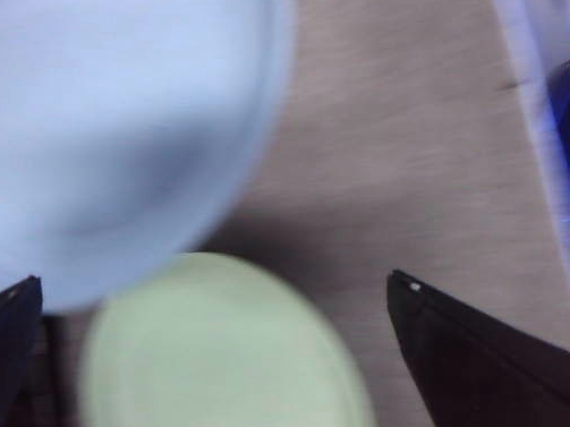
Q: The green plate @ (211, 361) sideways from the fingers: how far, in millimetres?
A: Estimate: 3 millimetres to the left.
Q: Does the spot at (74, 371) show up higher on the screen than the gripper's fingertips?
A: No.
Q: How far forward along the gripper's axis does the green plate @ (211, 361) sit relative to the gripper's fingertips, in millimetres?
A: Something like 170 millimetres.
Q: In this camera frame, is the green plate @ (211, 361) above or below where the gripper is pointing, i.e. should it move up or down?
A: Head down to aim at the green plate @ (211, 361).
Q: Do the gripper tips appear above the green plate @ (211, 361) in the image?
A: Yes.
